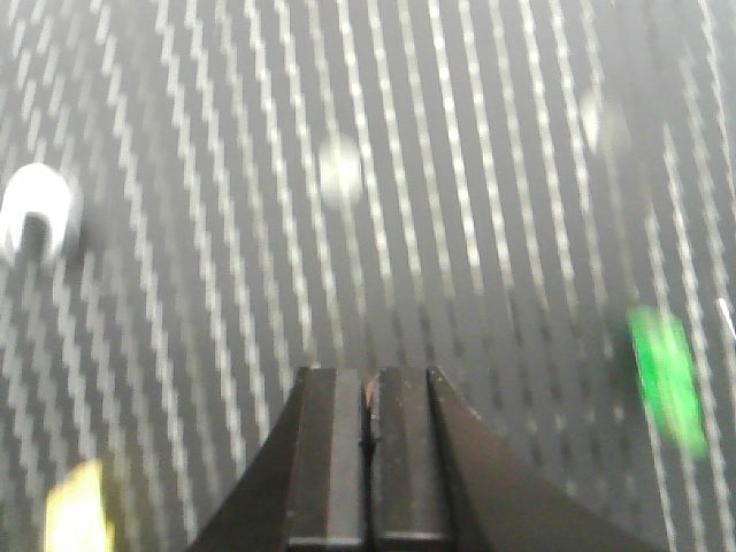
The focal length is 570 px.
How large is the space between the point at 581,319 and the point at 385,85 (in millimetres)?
161

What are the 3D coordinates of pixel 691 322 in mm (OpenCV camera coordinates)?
(172, 34, 304)

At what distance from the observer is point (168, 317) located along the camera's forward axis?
1.007ft

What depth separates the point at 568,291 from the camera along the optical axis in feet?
0.991

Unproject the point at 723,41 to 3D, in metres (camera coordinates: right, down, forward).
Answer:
(0.189, -0.114, 0.303)

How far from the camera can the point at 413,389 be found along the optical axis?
0.104m

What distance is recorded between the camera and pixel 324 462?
0.083m

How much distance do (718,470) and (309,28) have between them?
32.2 cm

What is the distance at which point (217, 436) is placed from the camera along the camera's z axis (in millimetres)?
309

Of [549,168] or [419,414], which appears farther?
[549,168]

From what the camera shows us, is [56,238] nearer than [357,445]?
No

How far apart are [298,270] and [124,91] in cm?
13.1

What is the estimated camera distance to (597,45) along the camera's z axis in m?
0.304

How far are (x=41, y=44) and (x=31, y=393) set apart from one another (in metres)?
0.186

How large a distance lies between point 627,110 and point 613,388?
0.147 meters

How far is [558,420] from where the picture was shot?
1.007ft

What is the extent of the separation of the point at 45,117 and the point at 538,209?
264 millimetres

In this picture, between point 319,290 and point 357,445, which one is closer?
point 357,445

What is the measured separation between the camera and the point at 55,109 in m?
0.302

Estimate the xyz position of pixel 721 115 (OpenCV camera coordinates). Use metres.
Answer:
(0.188, -0.075, 0.304)

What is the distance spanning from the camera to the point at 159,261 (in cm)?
30.6
